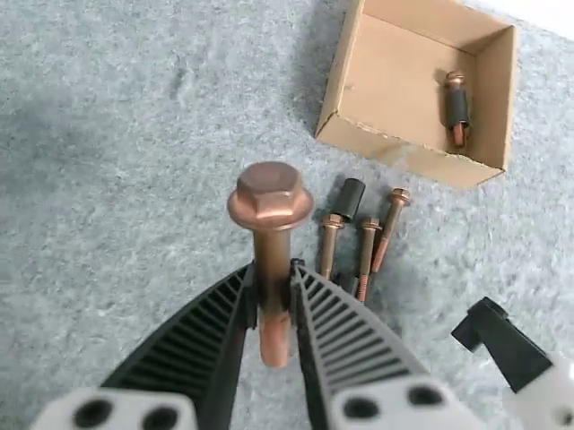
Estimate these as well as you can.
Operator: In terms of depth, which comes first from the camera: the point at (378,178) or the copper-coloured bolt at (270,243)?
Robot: The copper-coloured bolt at (270,243).
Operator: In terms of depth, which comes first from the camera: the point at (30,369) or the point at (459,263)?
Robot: The point at (30,369).
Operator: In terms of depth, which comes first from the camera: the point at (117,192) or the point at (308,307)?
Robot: The point at (308,307).
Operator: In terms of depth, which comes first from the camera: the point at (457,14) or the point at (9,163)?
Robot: The point at (9,163).
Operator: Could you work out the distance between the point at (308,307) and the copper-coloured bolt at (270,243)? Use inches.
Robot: Approx. 0.8 inches.
